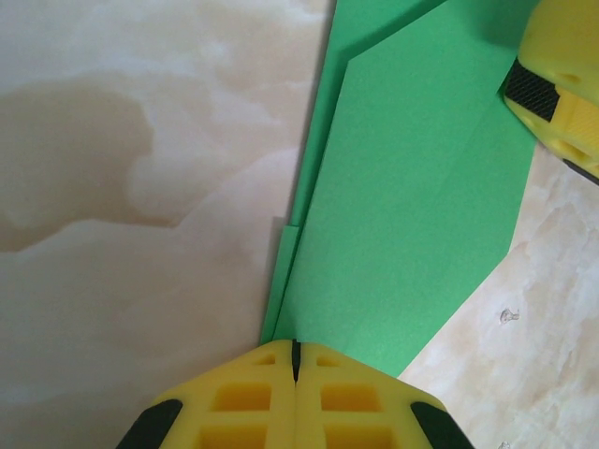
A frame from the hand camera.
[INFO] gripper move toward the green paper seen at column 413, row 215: right 3.4 cm; up 2.8 cm; forward 2.8 cm
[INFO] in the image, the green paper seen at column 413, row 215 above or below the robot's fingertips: above
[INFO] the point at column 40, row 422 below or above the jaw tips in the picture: below
